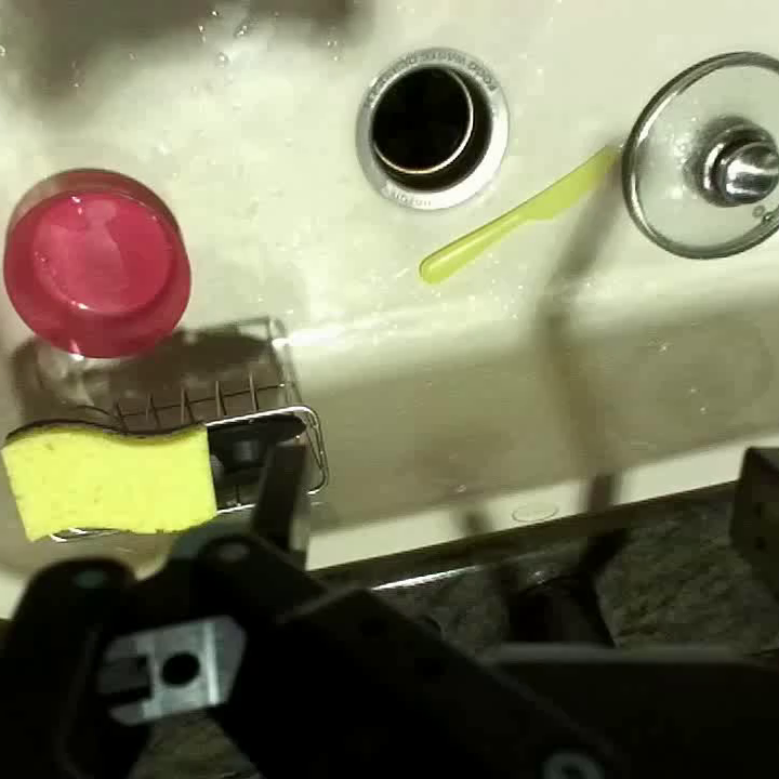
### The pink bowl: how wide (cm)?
12.1 cm

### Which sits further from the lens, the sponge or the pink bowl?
the pink bowl

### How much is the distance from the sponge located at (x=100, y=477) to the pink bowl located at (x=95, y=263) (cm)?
17.6 cm

